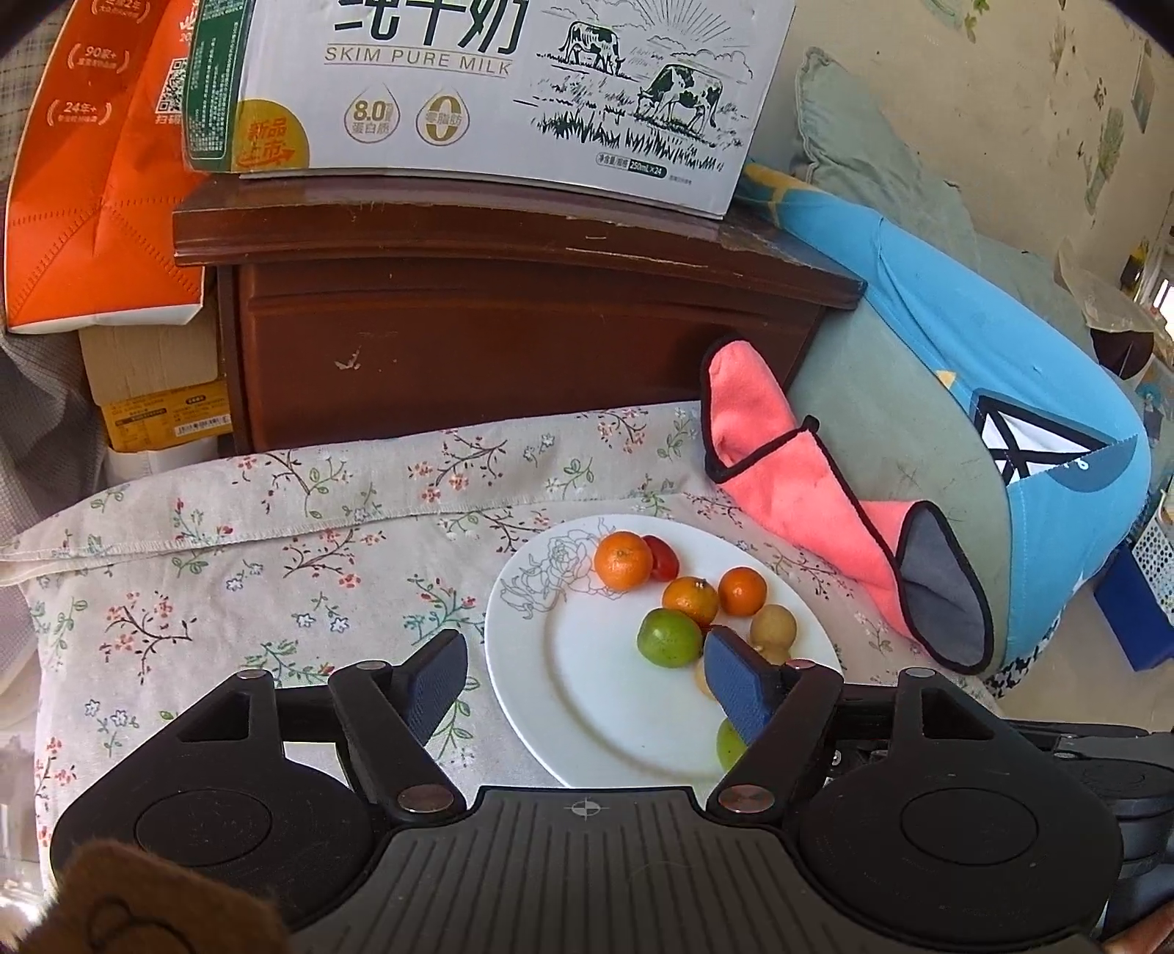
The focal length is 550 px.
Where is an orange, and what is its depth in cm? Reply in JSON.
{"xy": [621, 561], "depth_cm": 29.3}
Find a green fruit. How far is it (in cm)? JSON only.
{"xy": [670, 637], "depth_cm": 26.3}
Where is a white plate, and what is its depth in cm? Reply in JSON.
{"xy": [596, 713], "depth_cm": 24.3}
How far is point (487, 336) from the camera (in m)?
0.31
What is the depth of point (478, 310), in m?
0.29
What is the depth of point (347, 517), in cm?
29.0
